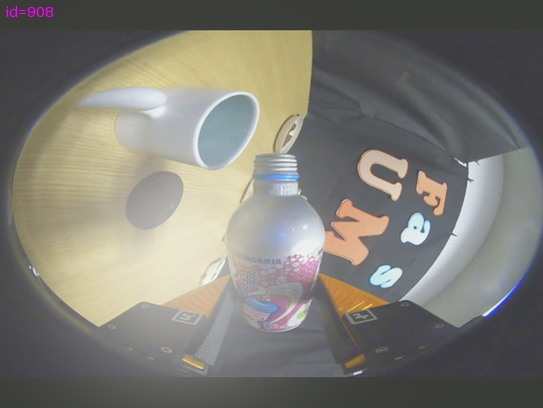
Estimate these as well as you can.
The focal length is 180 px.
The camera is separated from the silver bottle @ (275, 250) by 10 centimetres.
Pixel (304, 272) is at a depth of 11 centimetres.
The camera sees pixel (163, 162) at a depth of 20 centimetres.
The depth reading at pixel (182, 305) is 9 centimetres.
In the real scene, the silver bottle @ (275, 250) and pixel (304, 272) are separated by 3 centimetres, point to point.
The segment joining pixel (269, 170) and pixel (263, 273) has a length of 7 centimetres.
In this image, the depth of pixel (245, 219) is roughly 11 centimetres.
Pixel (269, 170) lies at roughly 11 centimetres from the camera.
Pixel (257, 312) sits 12 centimetres from the camera.
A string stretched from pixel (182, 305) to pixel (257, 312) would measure 6 centimetres.
